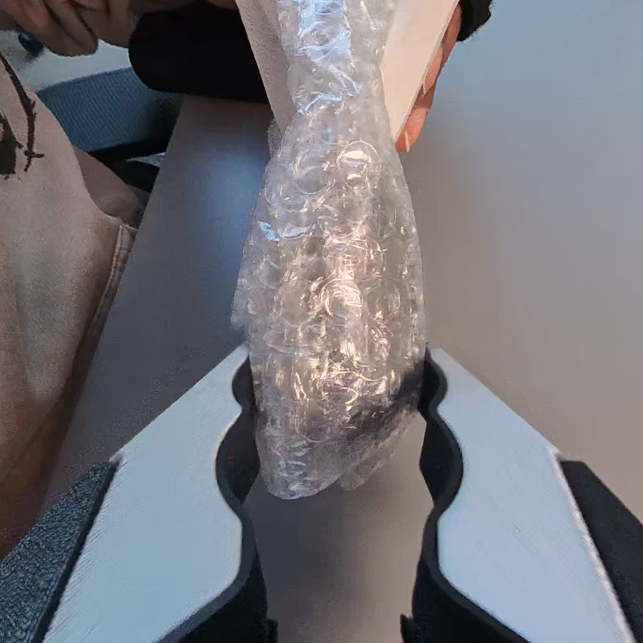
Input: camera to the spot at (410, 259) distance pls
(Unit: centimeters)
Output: 12.4 cm.
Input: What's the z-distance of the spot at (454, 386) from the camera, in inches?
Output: 4.4 in.
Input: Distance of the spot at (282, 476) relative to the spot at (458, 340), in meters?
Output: 0.115 m.
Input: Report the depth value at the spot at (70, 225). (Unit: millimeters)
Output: 283 mm.
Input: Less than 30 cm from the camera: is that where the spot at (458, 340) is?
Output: Yes.
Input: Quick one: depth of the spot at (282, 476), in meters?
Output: 0.122 m.
